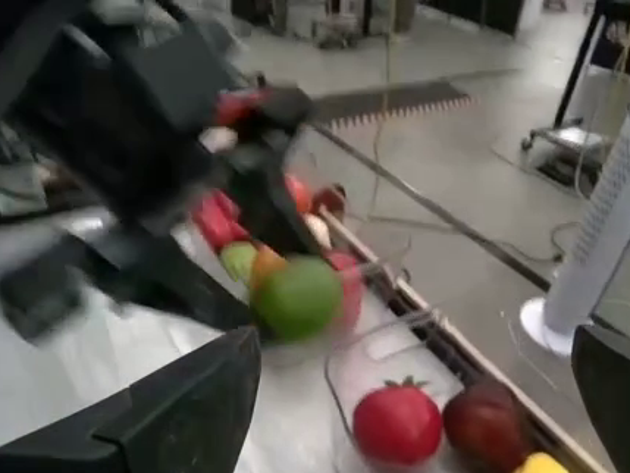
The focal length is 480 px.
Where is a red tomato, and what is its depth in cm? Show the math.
Pixel: (397, 419)
Edges: (361, 449), (436, 402)
Size in pixels = sqrt((436 - 361)^2 + (449 - 402)^2) = 89 px
True size: about 7.0 cm
Depth = focal length * true size / size in pixels = 480 * 7.0 / 89 = 37.8 cm
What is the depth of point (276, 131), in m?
0.27
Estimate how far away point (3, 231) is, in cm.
57.4
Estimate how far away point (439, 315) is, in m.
0.52
